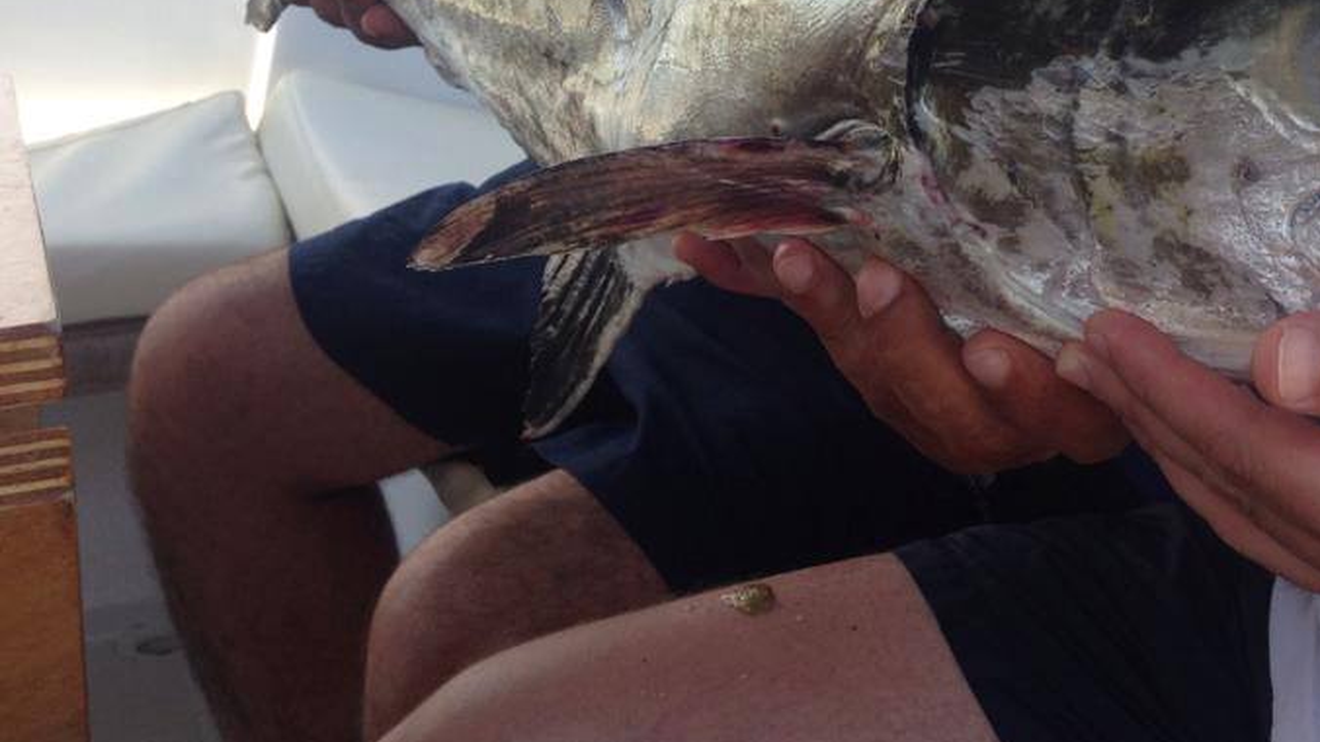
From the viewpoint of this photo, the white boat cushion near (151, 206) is 2.6m away.
